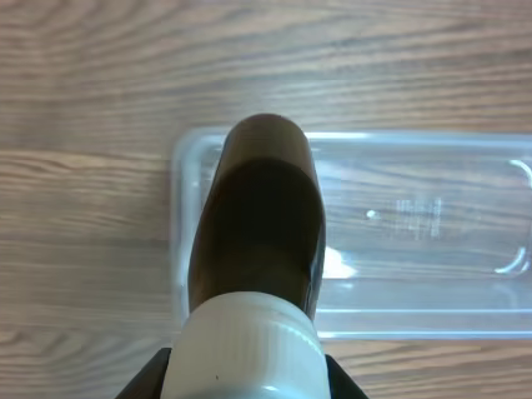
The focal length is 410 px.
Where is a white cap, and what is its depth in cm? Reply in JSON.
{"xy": [245, 395], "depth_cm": 6.8}
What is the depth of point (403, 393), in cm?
38.9
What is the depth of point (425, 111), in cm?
34.2
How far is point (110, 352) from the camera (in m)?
0.37
